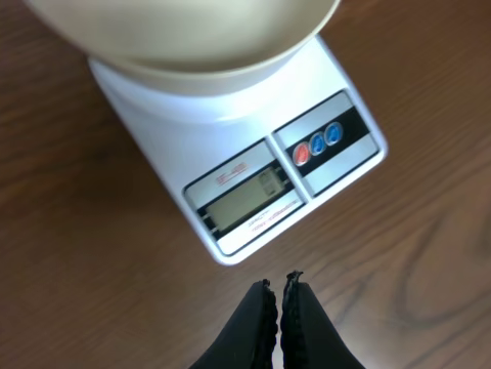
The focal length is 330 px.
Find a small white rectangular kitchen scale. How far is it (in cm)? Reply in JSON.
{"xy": [251, 169], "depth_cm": 22.6}
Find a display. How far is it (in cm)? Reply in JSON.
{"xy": [262, 188], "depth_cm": 22.8}
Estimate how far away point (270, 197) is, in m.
0.229
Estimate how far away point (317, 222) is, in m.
0.250
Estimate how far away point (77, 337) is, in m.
0.210
